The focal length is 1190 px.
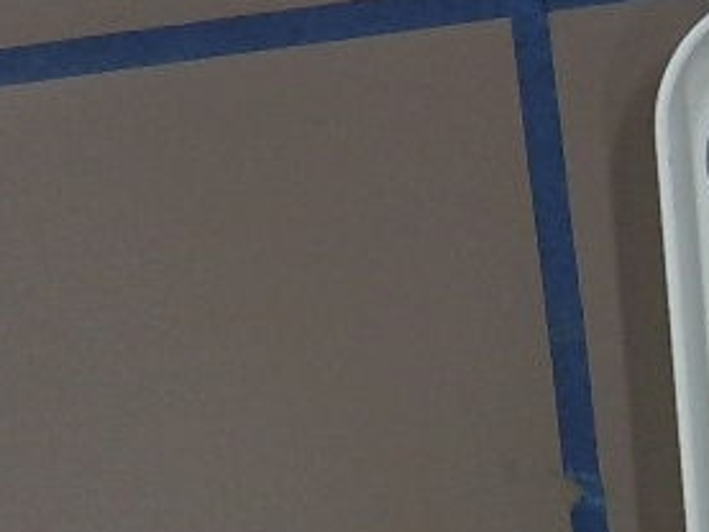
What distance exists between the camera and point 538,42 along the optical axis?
1.055ft

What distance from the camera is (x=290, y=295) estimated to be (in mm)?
332

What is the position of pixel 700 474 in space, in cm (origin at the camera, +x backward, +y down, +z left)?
(-31.8, 5.7, -9.4)

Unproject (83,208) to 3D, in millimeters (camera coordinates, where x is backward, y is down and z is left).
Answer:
(-336, -16, 75)

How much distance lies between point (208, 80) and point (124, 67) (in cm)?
2.3

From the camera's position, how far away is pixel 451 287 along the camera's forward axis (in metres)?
0.327

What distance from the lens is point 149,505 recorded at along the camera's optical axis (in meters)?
0.338

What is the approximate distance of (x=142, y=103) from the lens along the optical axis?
33.2cm

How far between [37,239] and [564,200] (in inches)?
5.75

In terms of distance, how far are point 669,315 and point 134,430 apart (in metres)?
0.152

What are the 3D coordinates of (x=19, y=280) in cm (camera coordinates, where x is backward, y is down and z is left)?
(-33.9, 0.4, 9.3)

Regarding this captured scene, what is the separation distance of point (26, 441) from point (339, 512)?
9.1 centimetres

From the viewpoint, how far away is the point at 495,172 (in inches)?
12.77

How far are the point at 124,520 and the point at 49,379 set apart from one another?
0.045 m

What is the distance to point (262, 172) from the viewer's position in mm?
330

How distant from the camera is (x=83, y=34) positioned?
33.3 centimetres

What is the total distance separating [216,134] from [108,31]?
0.040 meters

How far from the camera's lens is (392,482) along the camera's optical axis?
1.088ft
